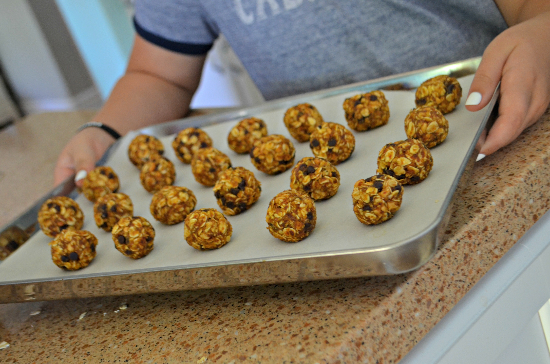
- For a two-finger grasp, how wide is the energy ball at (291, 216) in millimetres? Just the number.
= 41
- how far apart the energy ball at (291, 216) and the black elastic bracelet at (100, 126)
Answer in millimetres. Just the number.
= 385
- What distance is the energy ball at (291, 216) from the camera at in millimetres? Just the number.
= 567
